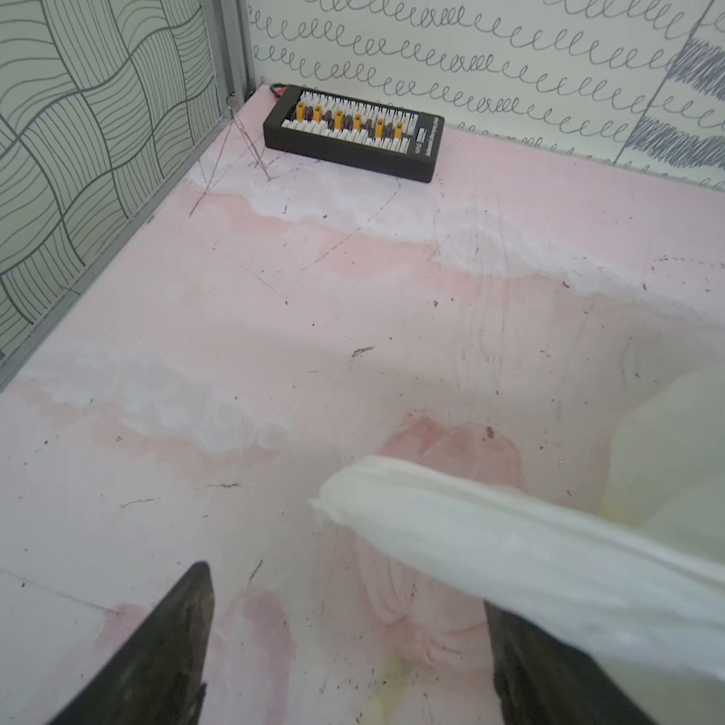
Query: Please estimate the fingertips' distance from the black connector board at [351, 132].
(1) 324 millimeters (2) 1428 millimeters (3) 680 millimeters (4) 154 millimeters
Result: 1
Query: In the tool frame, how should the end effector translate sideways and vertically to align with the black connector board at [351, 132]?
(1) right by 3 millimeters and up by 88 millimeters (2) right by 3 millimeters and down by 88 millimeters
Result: 1
